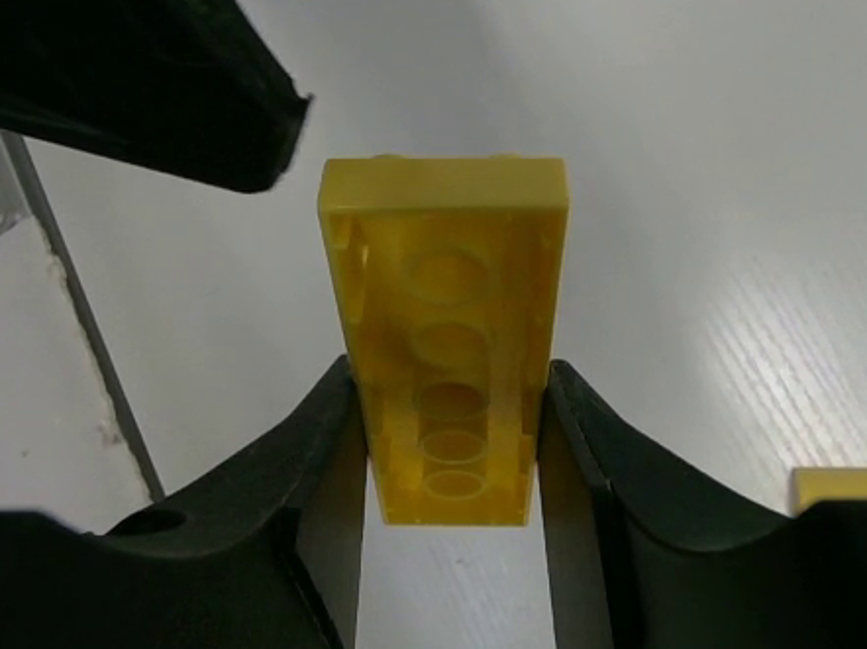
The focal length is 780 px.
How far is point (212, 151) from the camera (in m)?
0.078
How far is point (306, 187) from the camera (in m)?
0.362
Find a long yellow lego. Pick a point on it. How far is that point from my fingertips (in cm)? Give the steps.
Where the fingertips would meet: pixel (454, 374), depth ≈ 14.9 cm
Long yellow lego: pixel (444, 248), depth ≈ 10.3 cm
Ahead = object depth - fingertip depth = 10.3 - 14.9 = -4.6 cm
Right of the fingertips ≈ -0.1 cm
Down from the fingertips ≈ -2.3 cm
Total distance = √(ahead² + right² + down²) = √((-4.6)² + (-0.1)² + (-2.3)²) = 5.1 cm
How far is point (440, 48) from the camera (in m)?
0.347
